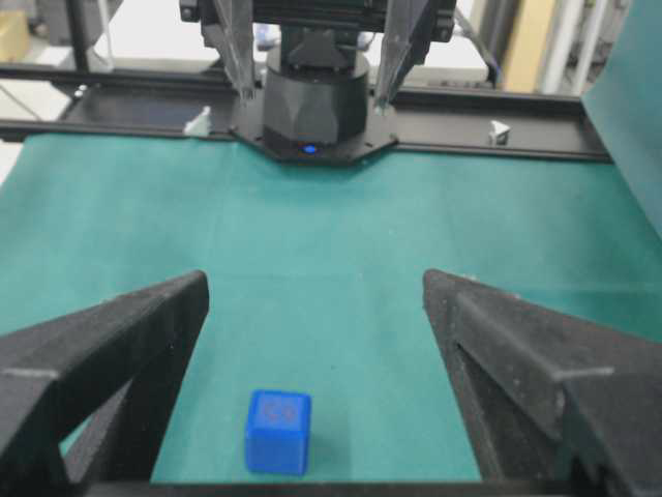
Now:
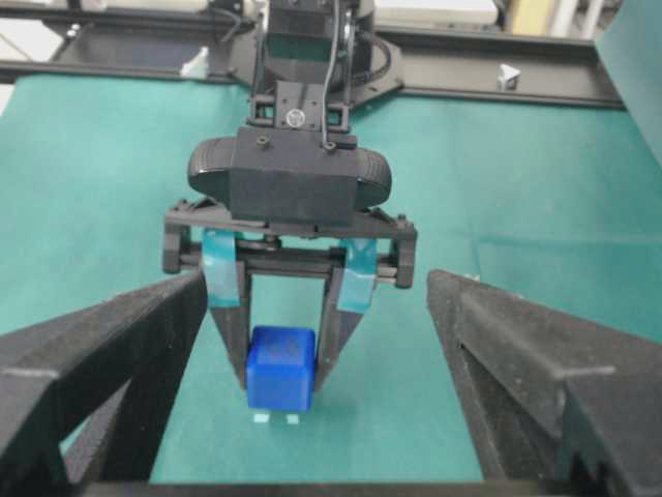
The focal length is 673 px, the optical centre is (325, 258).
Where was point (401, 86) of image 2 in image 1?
[396, 142]
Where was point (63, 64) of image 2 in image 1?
[70, 123]
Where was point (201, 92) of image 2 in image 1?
[202, 150]
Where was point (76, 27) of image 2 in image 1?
[83, 88]
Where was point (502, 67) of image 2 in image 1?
[493, 123]
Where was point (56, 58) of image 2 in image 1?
[63, 117]
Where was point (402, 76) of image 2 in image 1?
[397, 132]
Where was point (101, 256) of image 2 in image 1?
hidden
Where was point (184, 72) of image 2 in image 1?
[187, 130]
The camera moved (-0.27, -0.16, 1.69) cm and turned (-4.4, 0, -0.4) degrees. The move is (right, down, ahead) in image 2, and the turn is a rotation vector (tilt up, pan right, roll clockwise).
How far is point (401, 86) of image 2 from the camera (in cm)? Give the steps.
Match in image 1: (396, 142)
Lens distortion: small
With the camera's turn undone = (396, 142) rotated by (4.4, 0, 0.4) degrees = (398, 88)
Disparity in x = 398 − 401 = -3 px, too small to triangulate
Depth ≈ 72.7 cm
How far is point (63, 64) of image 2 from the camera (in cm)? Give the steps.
Match in image 1: (70, 123)
Lens distortion: small
With the camera's turn undone = (70, 123) rotated by (4.4, 0, 0.4) degrees = (66, 66)
Disparity in x = 66 − 63 = 3 px, too small to triangulate
Depth ≈ 71.7 cm
